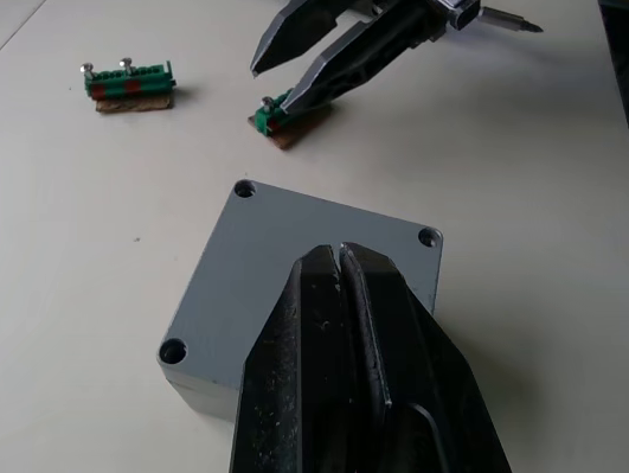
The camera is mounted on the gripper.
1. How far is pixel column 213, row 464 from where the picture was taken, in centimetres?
approximately 17.2 cm
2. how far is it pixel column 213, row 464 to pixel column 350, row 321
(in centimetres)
approximately 13.1 cm
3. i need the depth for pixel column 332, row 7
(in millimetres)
approximately 238 mm
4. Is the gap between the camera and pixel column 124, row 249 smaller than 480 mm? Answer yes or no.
yes
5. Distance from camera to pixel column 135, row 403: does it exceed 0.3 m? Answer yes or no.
no
